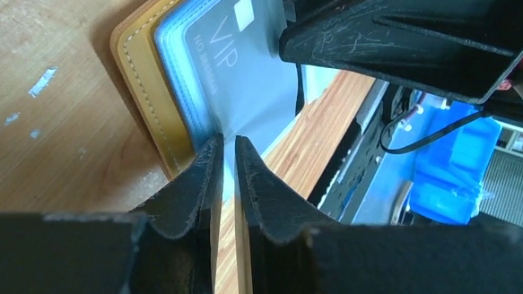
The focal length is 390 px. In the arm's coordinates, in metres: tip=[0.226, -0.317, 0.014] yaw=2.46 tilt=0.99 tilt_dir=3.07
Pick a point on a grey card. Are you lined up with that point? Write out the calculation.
Grey card: at (248, 81)
Where the gripper would land if lowered vertically: (208, 135)
Error right in the picture ≈ 0.011 m
Error up in the picture ≈ 0.023 m
Picture right, in the arm's axes = (cos(yaw), sin(yaw)) = (cos(2.46), sin(2.46)) = (-0.777, 0.630)
Picture up, in the arm's axes = (-sin(yaw), cos(yaw)) = (-0.630, -0.777)
Move = error right · picture right + error up · picture up = 0.011 · (-0.777, 0.630) + 0.023 · (-0.630, -0.777) = (-0.023, -0.011) m
Target = tip + move = (0.226, -0.317) + (-0.023, -0.011) = (0.203, -0.328) m
Length of the move = √((-0.023)² + (-0.011)²) = 0.025 m
Lined up (within 0.02 m)? 0.025 ≥ 0.02, so no
